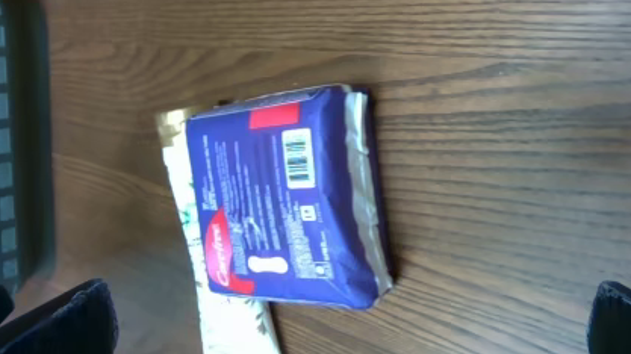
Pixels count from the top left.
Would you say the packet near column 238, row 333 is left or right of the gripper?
Left
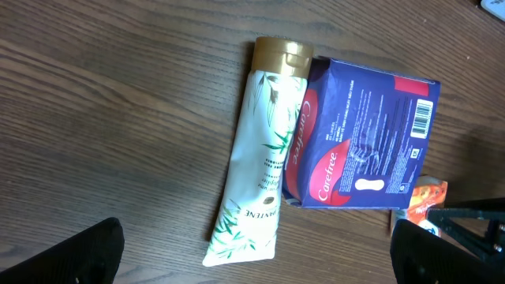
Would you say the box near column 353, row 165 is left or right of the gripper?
Right
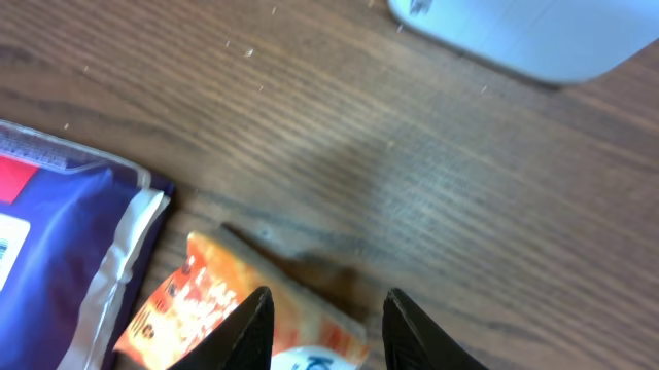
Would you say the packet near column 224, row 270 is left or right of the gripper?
Left
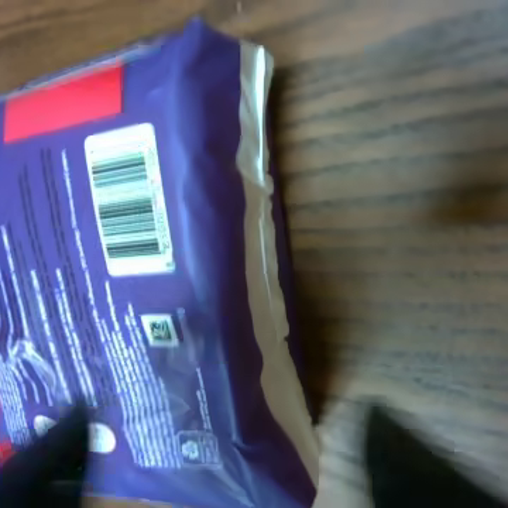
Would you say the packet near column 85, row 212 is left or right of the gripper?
Left
